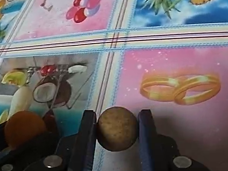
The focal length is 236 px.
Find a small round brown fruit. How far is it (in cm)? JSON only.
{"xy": [118, 129], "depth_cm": 11.5}
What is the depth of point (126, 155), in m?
0.139
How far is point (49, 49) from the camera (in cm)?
22.1
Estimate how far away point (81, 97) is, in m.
0.176
